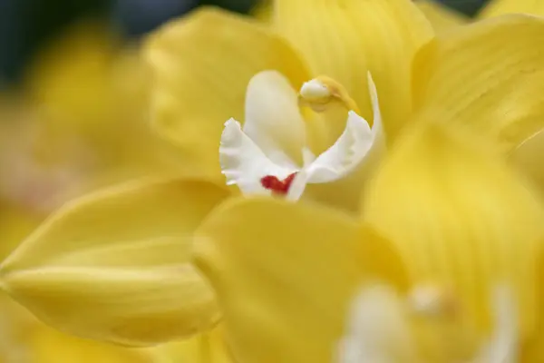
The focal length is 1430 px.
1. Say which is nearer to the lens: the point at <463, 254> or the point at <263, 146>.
The point at <463, 254>
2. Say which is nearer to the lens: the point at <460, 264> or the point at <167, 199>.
The point at <460, 264>
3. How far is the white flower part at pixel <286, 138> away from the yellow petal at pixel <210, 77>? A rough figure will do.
0.02m
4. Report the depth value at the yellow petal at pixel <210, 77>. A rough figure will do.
0.25m
